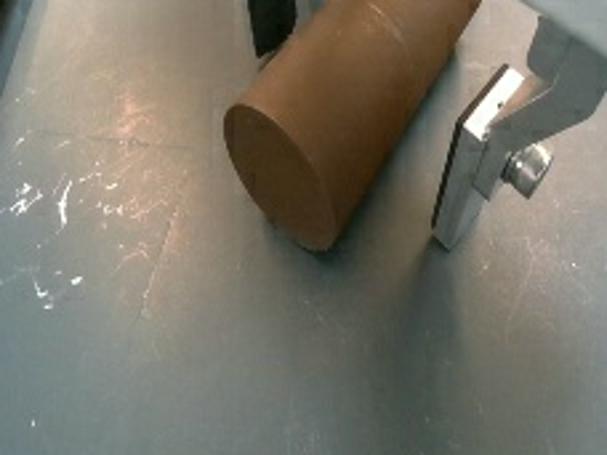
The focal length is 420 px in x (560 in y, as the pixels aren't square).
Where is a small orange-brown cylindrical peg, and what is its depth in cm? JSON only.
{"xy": [312, 131], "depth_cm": 10.2}
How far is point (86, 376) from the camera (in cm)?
11.3
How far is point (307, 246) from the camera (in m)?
0.125
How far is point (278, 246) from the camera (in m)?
0.130
